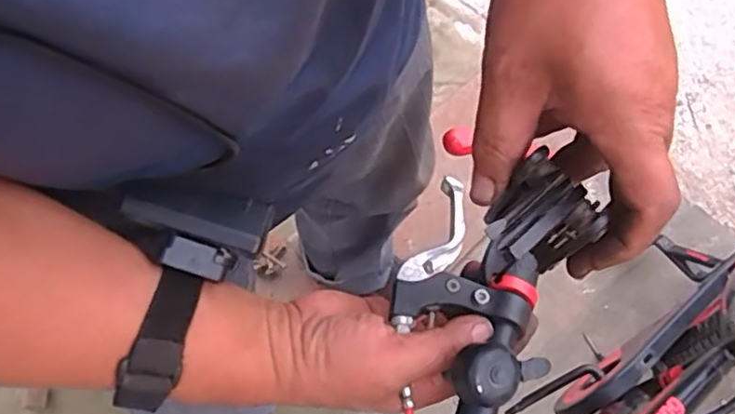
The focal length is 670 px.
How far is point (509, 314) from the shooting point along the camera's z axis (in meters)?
0.377

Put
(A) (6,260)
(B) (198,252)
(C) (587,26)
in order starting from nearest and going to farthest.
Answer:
(C) (587,26), (A) (6,260), (B) (198,252)

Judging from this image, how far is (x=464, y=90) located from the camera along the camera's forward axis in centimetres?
142.3

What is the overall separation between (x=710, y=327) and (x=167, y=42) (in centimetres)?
82.5

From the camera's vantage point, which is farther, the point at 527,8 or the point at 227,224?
the point at 227,224

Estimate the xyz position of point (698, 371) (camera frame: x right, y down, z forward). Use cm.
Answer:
(35.2, 17.5, 65.2)

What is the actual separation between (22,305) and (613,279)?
1122 mm

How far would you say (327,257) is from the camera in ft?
3.666

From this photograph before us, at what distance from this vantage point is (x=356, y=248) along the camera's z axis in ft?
3.490

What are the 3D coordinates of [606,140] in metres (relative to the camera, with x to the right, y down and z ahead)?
(0.095, -0.026, 0.254)

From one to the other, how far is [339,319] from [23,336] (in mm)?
141

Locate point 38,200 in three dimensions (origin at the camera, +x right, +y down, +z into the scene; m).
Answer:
(-0.145, -0.001, 0.329)

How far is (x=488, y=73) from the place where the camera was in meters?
0.273

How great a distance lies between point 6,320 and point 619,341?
1089 mm

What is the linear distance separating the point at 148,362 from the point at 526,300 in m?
0.204

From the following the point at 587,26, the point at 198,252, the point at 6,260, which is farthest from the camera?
the point at 198,252

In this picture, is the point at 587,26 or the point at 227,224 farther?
the point at 227,224

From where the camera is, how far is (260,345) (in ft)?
1.162

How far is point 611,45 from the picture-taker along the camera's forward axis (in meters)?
0.246

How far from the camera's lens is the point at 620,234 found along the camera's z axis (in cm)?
27.3

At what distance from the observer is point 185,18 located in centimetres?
24.6

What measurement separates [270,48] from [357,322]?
0.496 feet

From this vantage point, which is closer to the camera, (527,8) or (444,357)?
(527,8)
